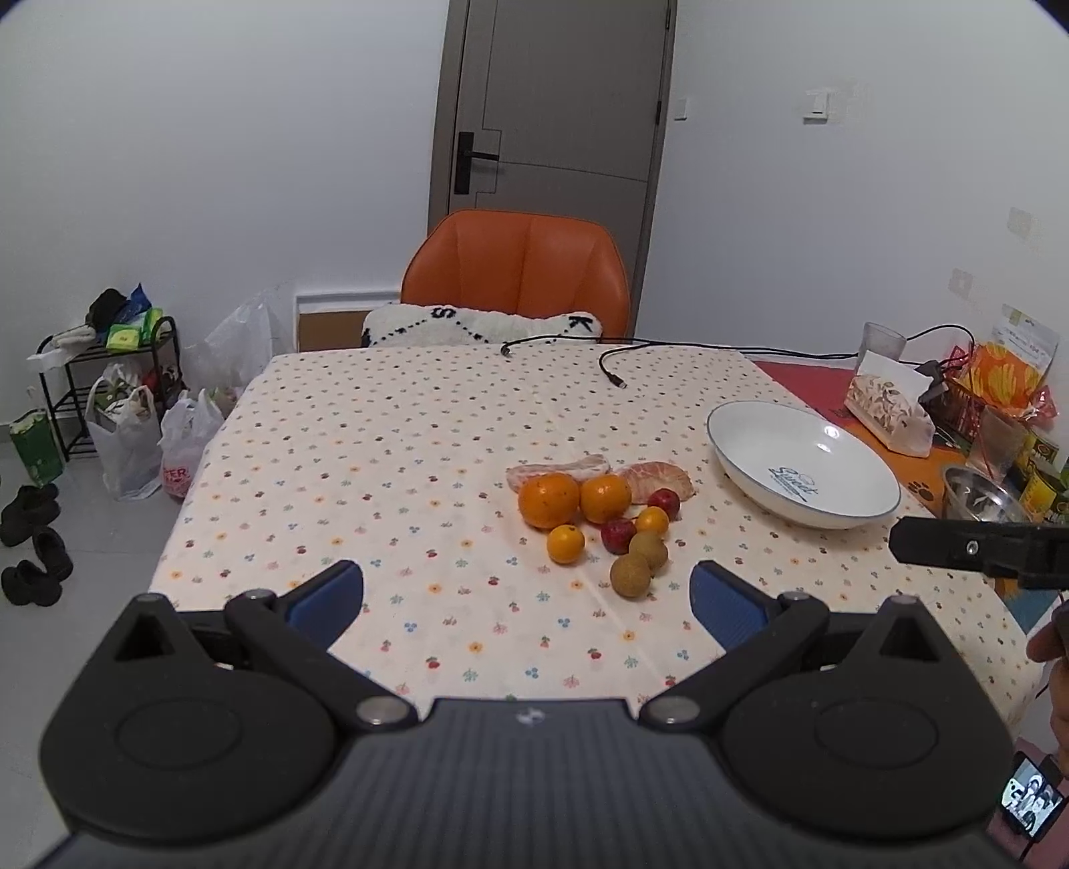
<question>right or left: where does the spotted bench cloth @ x=376, y=460 have to go to get to the small orange @ x=551, y=496?</question>
<answer>right</answer>
<question>Which way across the photo must the spotted bench cloth @ x=376, y=460 be dragged so that it reaches the white plate @ x=796, y=462? Answer right or left.</question>
<answer>right</answer>
<question>Horizontally in the photo, is the path from the small round bright-orange citrus fruit @ x=602, y=496 to the spotted bench cloth @ x=376, y=460 to the right or to the left?</question>
<answer>left</answer>
<question>Hey, can you tell me if the small round bright-orange citrus fruit @ x=602, y=496 is wider than 0.05 m? Answer yes or no.</question>
<answer>no</answer>
